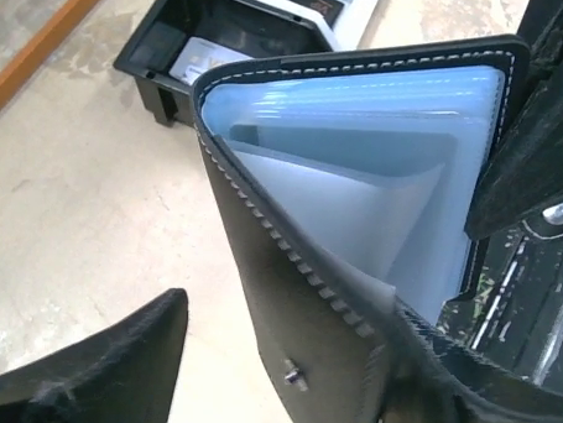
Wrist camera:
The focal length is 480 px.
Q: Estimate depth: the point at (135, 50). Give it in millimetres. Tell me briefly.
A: Estimated at 421 mm.
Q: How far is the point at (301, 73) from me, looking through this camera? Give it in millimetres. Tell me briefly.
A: Around 114 mm.
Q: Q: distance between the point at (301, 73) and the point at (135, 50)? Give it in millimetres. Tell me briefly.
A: About 350 mm apart.
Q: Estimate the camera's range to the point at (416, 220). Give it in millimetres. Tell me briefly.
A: Its depth is about 124 mm.
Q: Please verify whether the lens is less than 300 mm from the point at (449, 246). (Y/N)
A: Y
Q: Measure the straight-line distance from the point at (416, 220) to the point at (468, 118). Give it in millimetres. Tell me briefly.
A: It comes to 29 mm.
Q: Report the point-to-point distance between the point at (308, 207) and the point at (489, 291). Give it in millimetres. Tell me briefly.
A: The distance is about 386 mm.
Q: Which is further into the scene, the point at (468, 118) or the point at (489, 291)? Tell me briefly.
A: The point at (489, 291) is more distant.
